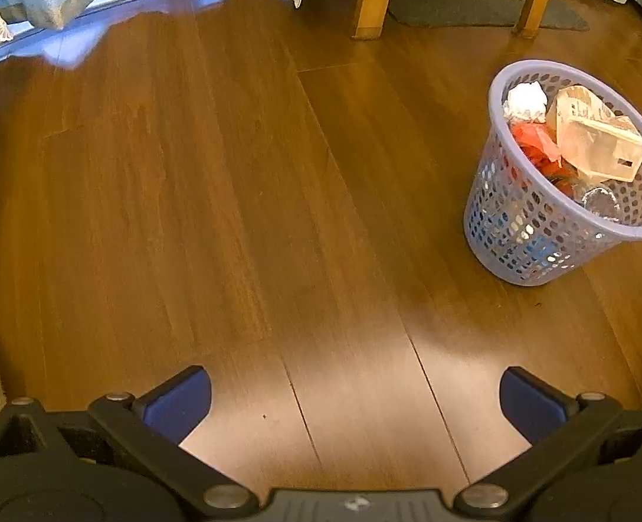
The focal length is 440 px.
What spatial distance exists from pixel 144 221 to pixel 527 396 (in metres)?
0.528

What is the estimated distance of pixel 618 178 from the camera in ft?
1.275

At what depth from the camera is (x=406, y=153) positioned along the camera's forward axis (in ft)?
2.039

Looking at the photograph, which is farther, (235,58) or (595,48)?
(595,48)

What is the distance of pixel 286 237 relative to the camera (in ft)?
1.789

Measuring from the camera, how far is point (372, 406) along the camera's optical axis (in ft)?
1.507

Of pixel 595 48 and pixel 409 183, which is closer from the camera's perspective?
pixel 409 183

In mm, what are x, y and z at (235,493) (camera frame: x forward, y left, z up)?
(62, 14, -36)

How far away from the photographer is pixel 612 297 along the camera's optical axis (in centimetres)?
55.7

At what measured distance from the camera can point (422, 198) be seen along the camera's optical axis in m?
0.586

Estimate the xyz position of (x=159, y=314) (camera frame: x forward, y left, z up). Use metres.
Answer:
(0.491, 0.188, -0.061)

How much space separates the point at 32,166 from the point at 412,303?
599 millimetres

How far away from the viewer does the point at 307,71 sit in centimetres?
69.1

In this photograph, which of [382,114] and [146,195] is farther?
[382,114]

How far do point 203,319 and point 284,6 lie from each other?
0.647 meters

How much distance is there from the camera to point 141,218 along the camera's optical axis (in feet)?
1.793

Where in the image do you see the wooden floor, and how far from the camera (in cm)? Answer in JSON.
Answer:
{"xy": [203, 172], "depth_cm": 58.4}

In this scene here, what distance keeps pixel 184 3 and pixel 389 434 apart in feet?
2.865
